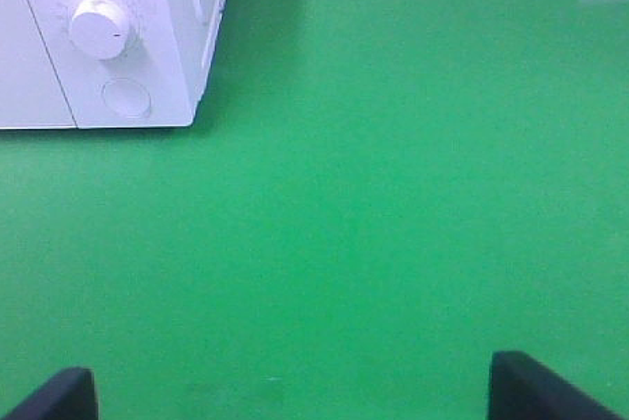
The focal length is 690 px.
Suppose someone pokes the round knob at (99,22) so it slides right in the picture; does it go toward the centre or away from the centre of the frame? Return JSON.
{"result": "toward the centre"}
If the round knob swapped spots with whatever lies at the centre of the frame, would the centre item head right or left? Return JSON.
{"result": "left"}
